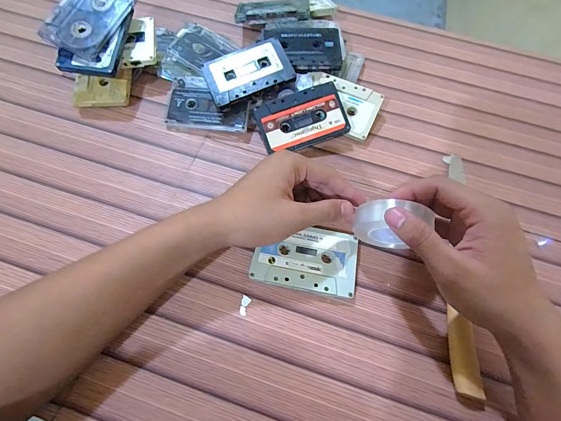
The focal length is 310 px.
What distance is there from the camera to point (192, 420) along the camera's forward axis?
25.0cm

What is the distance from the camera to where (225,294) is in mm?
293

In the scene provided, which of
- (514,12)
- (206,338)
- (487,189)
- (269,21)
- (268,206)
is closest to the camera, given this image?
(268,206)

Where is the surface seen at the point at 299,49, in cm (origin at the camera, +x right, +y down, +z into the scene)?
(2.4, -20.5, 38.6)

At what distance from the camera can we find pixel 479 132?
38.3 cm

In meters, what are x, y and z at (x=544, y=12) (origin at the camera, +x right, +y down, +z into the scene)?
(0.689, -0.518, 0.790)

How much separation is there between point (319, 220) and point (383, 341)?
5.07 inches

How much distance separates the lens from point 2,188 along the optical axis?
0.333 metres

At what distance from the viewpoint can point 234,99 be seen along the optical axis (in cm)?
35.2

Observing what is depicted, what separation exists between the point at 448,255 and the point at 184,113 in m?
0.315

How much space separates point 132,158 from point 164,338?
7.92 inches

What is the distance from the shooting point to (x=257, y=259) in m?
0.299

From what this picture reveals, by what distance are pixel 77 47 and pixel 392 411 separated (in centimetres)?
48.3

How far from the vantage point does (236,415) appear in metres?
0.254

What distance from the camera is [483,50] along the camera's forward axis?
443 mm

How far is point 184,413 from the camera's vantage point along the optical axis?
252mm

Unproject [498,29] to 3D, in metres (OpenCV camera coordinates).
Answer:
(0.733, -0.608, 1.017)

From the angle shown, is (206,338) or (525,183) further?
(525,183)

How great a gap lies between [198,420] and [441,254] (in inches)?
9.04

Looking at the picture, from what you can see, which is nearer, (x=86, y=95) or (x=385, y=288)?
(x=385, y=288)

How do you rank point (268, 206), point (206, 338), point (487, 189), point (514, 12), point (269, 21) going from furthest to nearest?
point (514, 12)
point (269, 21)
point (487, 189)
point (206, 338)
point (268, 206)

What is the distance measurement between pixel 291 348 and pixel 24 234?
0.938ft

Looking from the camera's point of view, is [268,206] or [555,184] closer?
[268,206]
